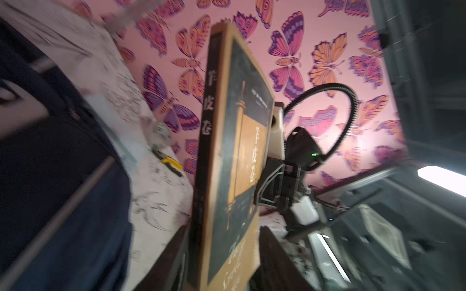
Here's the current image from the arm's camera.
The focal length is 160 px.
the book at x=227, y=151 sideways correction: 0.3 cm right
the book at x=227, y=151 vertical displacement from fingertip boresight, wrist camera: 4.1 cm up
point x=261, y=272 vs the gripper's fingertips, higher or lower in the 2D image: lower
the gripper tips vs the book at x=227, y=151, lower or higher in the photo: lower
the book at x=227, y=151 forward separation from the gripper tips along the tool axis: 2.1 cm
